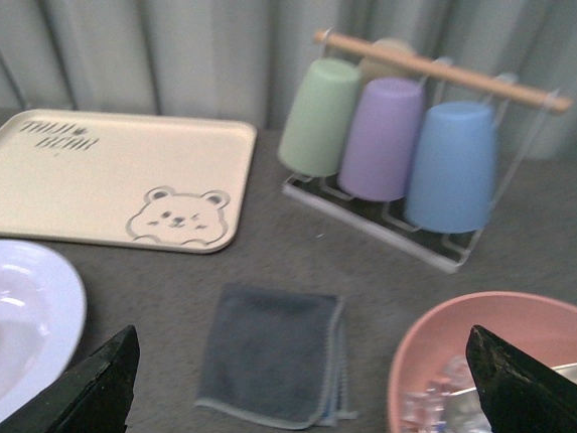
Operator: Which way across the photo must the grey cloth near (274, 372) be dragged so that it reaches the plate near (18, 292)? Answer right or left.
Robot: Left.
Operator: left or right: which way does the purple cup go to reach the plate near (18, 292)?
Robot: Left.
Operator: From the purple cup near (386, 125), in which camera directions and by how much does the pink bowl near (545, 326) lie? Left/right, up/down, forward/back please.
Robot: 9.2 centimetres right, 17.4 centimetres down, 8.4 centimetres back.
Operator: In this photo, which way must the purple cup travel vertically to reach the plate near (18, 292): up or down?
Robot: Down.
Operator: Looking at the photo, should the gripper move up or down to decrease its distance from the grey cloth near (274, 372)?
Robot: Down.
